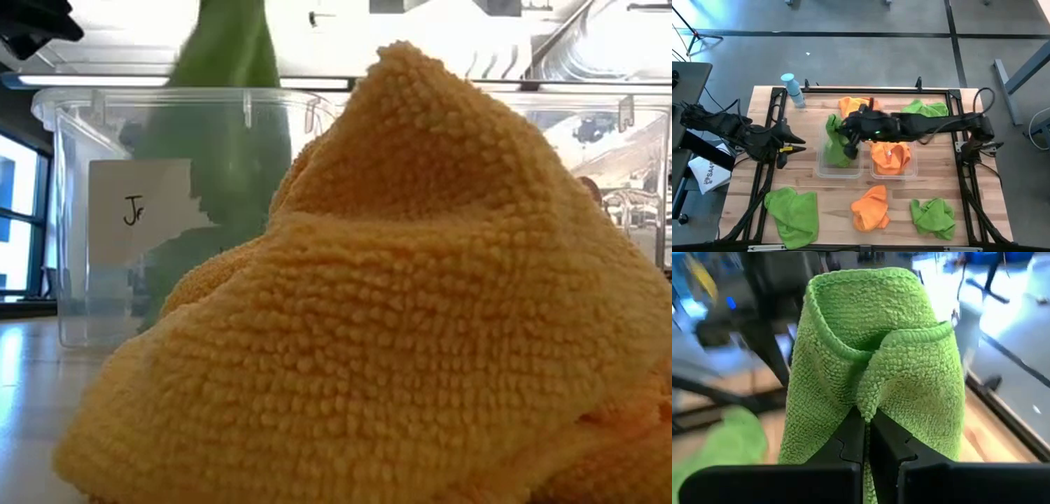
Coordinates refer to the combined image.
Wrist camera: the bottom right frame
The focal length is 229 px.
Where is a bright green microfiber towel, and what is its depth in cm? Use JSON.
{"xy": [877, 363], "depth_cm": 9.5}
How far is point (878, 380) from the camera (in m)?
0.10
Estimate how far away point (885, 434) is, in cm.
7.6
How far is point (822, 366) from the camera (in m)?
0.10
